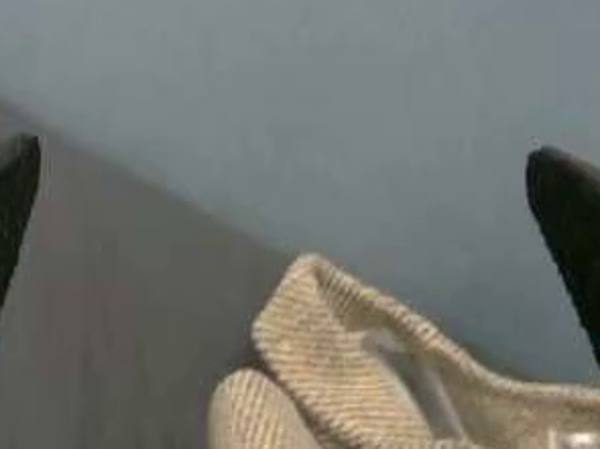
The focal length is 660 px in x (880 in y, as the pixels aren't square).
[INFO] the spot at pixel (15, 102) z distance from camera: 610 mm
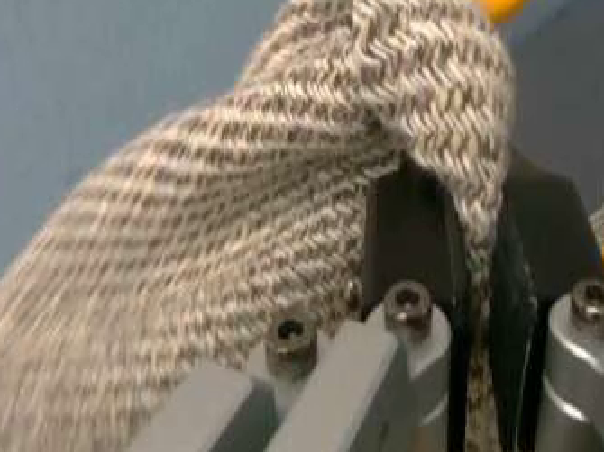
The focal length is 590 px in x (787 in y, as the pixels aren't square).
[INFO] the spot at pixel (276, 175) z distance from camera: 136 mm
